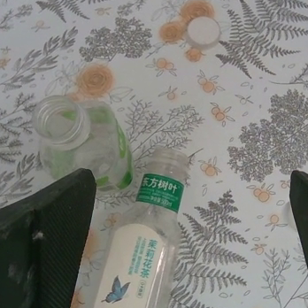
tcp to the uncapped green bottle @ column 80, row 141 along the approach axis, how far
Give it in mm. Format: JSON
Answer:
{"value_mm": 59}
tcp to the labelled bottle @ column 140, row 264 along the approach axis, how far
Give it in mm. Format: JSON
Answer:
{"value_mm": 15}
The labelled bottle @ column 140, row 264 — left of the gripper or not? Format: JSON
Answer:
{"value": true}
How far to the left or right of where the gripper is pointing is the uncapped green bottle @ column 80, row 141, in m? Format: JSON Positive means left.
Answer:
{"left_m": 0.072}
